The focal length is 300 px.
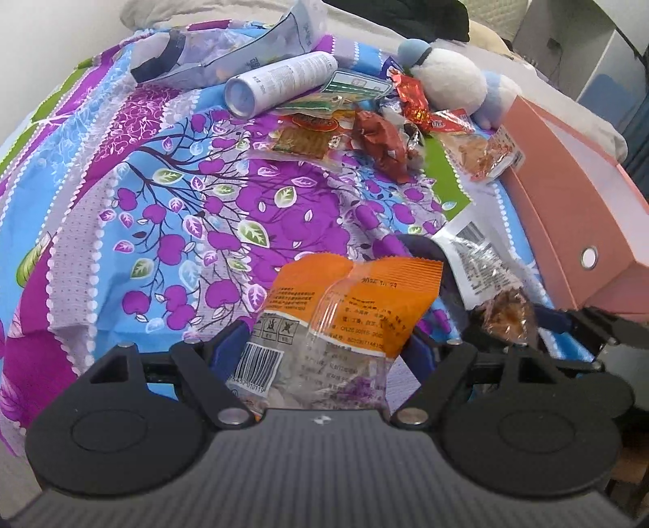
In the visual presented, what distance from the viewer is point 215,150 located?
28.0 cm

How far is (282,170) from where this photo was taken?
0.28 m

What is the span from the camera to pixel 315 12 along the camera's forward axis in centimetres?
36.5

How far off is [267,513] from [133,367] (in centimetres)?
6.2

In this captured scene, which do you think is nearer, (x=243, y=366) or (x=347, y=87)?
(x=243, y=366)

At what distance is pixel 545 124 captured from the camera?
0.946 ft

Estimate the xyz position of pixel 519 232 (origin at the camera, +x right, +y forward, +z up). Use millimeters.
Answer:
(246, 325, 29)

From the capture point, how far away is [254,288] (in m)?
0.21

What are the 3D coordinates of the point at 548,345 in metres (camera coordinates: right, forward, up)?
(0.227, 0.236, -0.092)

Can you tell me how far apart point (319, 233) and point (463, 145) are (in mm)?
310

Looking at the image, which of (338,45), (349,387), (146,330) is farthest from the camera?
(338,45)

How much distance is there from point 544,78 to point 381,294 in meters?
1.61

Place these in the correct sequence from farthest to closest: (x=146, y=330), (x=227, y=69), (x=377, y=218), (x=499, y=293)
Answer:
(x=227, y=69)
(x=377, y=218)
(x=499, y=293)
(x=146, y=330)

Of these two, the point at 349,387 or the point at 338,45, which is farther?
the point at 338,45

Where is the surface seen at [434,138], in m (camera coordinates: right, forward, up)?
(0.163, 0.406, 0.172)

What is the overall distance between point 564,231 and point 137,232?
0.41 metres

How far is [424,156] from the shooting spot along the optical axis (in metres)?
0.37

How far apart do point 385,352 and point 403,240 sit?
0.15 metres

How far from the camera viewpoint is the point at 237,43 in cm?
39.8

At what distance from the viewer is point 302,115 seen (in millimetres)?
359

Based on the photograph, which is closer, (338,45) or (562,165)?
(562,165)

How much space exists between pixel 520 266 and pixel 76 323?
1.267 ft

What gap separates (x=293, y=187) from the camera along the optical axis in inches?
10.56
